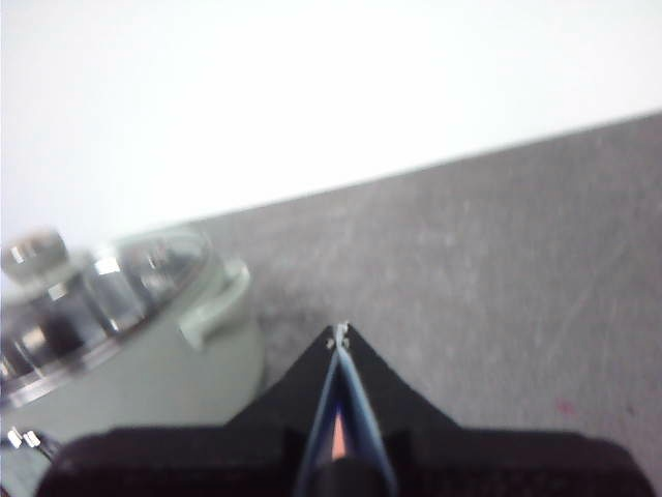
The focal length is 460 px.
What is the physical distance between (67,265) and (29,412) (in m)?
0.122

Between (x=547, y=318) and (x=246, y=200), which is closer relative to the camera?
(x=547, y=318)

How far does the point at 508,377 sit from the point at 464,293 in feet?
0.389

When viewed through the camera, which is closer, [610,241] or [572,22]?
[610,241]

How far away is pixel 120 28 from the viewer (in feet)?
2.629

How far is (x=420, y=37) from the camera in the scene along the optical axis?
2.301ft

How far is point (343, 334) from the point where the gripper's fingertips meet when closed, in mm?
13

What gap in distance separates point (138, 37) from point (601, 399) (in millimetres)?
851

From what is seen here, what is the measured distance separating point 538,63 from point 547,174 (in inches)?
7.14

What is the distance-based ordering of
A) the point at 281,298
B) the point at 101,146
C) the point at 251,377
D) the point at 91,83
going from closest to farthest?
1. the point at 251,377
2. the point at 281,298
3. the point at 91,83
4. the point at 101,146

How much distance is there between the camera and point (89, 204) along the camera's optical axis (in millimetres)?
1024

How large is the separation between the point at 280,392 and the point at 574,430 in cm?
26.5

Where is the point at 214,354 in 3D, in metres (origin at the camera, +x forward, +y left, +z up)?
(0.341, 0.091, -0.079)

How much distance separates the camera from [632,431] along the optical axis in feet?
0.902

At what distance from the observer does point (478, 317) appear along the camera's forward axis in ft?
1.348

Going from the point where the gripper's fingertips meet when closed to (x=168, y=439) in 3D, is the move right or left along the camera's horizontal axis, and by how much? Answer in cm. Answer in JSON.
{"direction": "left", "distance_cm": 2.0}

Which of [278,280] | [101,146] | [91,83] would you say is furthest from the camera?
[101,146]

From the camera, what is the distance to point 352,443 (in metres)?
0.107

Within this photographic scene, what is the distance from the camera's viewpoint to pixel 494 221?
1.824 feet

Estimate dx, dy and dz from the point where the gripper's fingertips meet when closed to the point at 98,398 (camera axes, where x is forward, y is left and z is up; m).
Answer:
(0.153, 0.147, -0.067)

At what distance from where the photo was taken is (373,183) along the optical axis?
81.8 centimetres

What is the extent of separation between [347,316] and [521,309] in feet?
0.558

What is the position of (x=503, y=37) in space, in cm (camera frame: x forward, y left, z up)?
(67.4, -23.5, 30.1)

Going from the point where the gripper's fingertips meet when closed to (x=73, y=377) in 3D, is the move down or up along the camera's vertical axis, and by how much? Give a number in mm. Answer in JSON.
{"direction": "down", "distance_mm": 52}

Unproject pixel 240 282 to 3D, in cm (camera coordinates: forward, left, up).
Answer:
(35.0, 7.4, -2.6)

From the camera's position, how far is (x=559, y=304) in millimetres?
392

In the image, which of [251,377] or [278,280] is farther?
[278,280]
